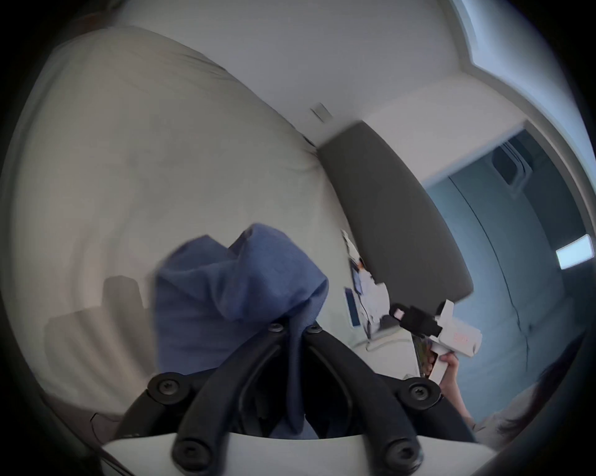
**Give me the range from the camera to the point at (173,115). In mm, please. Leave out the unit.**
304

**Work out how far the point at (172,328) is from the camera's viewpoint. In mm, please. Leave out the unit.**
153

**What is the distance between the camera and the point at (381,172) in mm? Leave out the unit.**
905

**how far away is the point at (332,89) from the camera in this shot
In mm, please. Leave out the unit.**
1025

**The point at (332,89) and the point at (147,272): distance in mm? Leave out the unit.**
1539

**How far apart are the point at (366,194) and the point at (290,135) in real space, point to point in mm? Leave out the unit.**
654

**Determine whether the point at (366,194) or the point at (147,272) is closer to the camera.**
point at (147,272)

